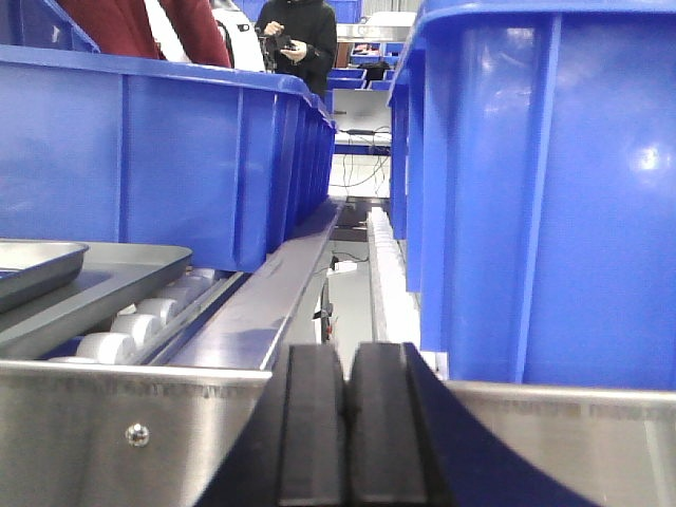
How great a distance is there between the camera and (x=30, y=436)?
0.18 metres

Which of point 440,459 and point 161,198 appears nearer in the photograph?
point 440,459

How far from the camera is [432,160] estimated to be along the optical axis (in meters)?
0.20

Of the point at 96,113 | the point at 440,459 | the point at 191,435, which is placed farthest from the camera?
the point at 96,113

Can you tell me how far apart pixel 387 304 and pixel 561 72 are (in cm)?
24.3

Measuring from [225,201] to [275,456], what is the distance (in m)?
0.39

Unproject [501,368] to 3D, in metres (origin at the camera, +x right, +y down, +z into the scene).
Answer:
(0.062, 0.050, 0.198)

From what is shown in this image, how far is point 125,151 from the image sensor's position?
440 millimetres

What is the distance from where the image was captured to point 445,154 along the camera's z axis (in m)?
0.20

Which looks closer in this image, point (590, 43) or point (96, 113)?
point (590, 43)

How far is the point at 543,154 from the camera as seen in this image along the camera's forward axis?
0.584ft

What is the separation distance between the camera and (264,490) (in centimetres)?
7.0

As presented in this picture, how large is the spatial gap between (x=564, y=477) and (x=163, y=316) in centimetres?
26.7

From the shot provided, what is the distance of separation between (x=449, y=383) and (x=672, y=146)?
0.11 m

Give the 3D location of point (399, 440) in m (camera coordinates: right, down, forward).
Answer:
(0.010, 0.032, 0.083)

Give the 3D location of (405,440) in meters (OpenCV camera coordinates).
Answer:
(0.011, 0.032, 0.083)

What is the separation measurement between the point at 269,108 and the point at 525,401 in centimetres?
33.8

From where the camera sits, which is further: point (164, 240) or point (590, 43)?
point (164, 240)

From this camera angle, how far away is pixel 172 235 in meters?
0.46

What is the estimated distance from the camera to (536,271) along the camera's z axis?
7.46 inches

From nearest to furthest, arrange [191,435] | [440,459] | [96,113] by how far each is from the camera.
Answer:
[440,459] < [191,435] < [96,113]

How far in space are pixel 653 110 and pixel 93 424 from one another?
0.21 meters

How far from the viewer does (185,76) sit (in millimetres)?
422
